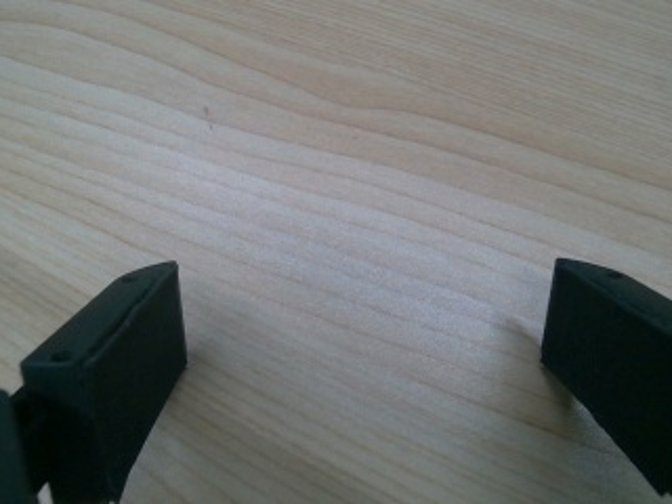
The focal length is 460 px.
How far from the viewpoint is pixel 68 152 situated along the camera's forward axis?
142 millimetres

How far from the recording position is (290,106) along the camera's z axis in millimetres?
152

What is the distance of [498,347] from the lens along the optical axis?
0.394ft

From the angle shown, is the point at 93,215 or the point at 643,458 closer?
the point at 643,458

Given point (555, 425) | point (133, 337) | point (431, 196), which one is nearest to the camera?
point (133, 337)

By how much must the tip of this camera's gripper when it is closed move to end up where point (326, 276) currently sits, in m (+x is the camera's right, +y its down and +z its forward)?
(-0.009, 0.000, 0.016)

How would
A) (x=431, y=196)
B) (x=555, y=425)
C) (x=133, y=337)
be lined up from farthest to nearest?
(x=431, y=196) > (x=555, y=425) > (x=133, y=337)

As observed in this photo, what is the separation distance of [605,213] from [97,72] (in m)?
0.174

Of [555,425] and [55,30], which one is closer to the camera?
[555,425]

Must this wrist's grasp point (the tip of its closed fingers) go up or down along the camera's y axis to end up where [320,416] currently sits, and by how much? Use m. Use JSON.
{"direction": "down", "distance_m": 0.034}

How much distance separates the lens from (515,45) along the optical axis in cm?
16.2

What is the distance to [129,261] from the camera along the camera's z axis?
13.0 cm

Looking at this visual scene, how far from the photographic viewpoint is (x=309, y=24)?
0.546 ft

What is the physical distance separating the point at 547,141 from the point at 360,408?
0.327 feet

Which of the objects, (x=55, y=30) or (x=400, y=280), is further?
(x=55, y=30)

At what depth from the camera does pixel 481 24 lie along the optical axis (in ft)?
0.550

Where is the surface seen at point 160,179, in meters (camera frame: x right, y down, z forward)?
(-0.055, -0.023, 0.140)

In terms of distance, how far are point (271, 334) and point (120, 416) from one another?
56 mm

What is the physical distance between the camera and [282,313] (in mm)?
123

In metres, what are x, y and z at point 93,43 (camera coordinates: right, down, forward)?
(-0.090, -0.077, 0.165)

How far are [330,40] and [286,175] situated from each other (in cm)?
5.7

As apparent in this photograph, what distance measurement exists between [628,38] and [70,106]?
19.9cm

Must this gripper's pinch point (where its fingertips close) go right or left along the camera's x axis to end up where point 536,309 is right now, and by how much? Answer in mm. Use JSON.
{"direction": "right", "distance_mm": 48}

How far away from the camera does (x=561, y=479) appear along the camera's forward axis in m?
0.106

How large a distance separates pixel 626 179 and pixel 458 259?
5.9cm

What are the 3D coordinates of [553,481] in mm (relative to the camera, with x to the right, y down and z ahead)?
(50, 53, 106)

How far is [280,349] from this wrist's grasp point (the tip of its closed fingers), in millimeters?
29
